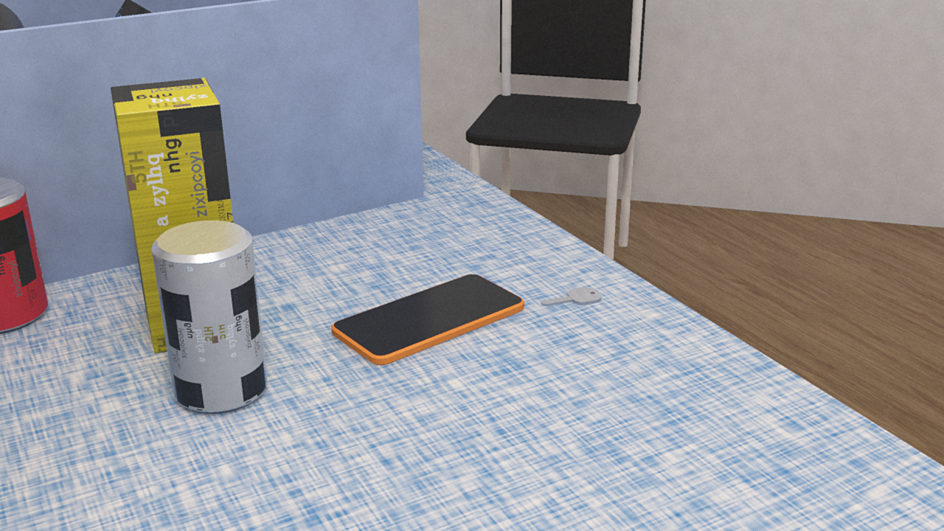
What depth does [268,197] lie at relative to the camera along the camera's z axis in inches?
39.31

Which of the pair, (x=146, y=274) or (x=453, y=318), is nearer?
(x=146, y=274)

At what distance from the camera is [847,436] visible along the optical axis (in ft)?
2.289

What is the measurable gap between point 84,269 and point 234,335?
0.959 ft

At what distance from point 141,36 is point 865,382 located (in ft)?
6.941

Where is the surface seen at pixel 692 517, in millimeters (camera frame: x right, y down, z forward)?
(132, 151, 624)

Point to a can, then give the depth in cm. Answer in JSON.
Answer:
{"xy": [211, 315], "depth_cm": 69.1}

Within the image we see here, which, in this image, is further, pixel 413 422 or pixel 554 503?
pixel 413 422

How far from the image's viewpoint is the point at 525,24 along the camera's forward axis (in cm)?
305.6

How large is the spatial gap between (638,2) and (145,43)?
225.1cm

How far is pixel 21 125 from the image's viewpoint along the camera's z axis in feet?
2.803

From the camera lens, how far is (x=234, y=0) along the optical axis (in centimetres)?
131.1

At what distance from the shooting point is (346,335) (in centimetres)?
81.1

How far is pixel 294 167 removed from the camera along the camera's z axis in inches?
39.44

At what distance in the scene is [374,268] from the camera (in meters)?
0.939

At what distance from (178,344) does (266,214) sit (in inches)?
12.49

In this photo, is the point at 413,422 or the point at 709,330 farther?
the point at 709,330

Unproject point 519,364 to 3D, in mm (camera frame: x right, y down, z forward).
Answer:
(36, 75, 785)
